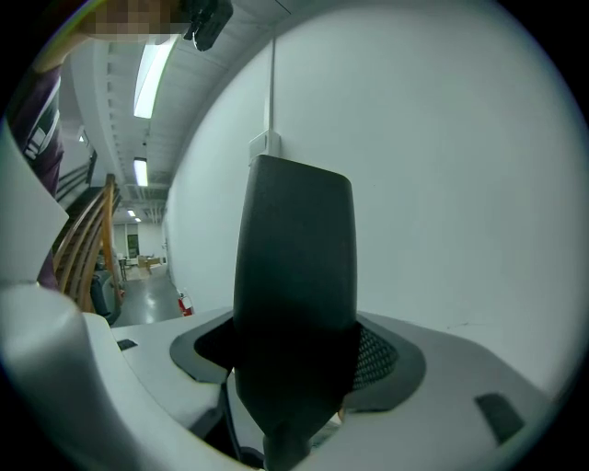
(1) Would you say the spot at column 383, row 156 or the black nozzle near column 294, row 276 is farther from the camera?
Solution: the spot at column 383, row 156
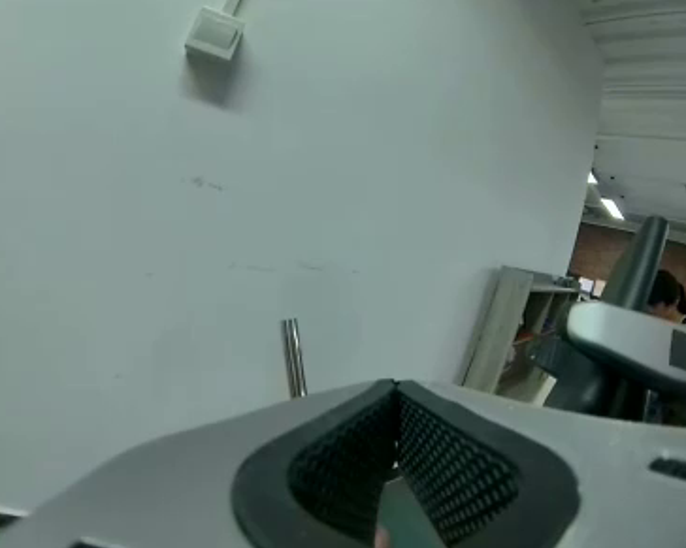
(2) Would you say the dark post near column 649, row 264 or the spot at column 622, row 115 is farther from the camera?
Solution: the spot at column 622, row 115
